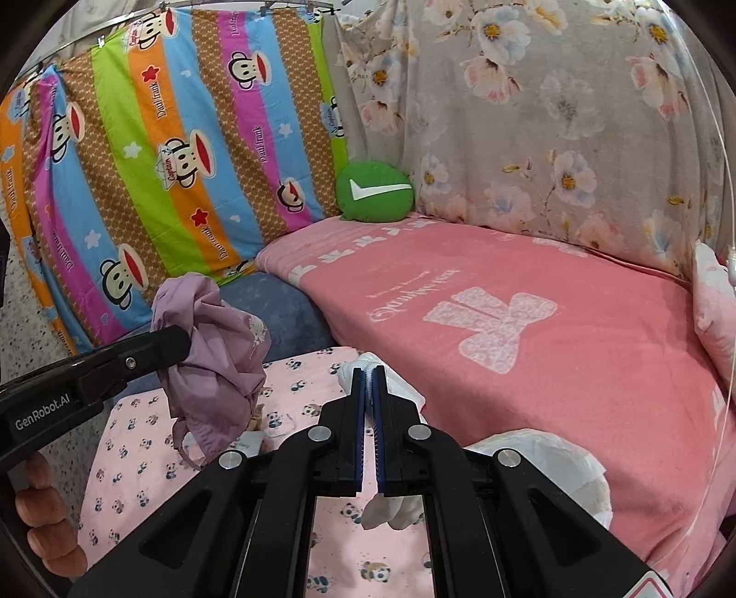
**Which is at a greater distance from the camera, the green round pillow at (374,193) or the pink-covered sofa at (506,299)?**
It would be the green round pillow.

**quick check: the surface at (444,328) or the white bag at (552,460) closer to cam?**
That would be the white bag at (552,460).

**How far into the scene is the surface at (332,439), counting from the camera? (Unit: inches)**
It's about 3.0 inches away.

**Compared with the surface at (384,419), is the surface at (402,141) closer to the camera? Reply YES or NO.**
NO

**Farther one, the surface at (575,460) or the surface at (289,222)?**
I'd go with the surface at (289,222).

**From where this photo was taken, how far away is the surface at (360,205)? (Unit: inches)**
46.5 inches from the camera.

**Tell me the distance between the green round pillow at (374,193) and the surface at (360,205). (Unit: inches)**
About 3.1 inches, straight-line.

